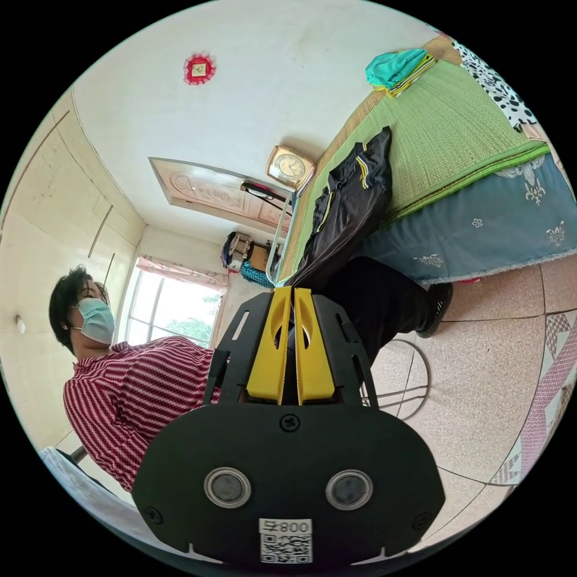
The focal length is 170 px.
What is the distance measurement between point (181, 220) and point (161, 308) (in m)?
1.650

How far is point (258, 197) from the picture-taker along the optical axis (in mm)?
1427

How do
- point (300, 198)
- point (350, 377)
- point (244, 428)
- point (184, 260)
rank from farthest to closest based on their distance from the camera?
point (184, 260)
point (300, 198)
point (350, 377)
point (244, 428)

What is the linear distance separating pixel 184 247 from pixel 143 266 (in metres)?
0.866

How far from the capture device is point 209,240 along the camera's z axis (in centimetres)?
280.4

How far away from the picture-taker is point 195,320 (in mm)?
2821

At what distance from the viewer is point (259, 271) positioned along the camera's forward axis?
2.471 metres

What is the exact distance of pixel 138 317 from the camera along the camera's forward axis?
2506 mm

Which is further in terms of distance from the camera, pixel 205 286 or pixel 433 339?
pixel 205 286

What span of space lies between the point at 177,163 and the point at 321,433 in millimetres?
1993

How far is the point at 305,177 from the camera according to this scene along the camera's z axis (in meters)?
1.065

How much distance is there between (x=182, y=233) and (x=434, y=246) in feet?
11.401

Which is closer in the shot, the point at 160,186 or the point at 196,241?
the point at 160,186

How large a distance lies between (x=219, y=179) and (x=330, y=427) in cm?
188.0

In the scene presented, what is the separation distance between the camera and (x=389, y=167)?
0.281 metres

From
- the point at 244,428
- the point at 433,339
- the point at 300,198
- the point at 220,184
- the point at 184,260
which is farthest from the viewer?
the point at 184,260

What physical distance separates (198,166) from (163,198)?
1.017 m

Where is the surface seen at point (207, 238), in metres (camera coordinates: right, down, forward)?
(-1.425, -1.002, 2.730)

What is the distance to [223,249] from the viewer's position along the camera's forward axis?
2.185 m

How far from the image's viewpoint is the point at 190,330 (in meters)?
2.786

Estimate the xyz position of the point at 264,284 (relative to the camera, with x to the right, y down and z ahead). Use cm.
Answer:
(-39.1, -16.5, 284.8)

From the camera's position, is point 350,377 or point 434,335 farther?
point 434,335

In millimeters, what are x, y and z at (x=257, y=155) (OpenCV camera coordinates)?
(-225, -1051, 1016)
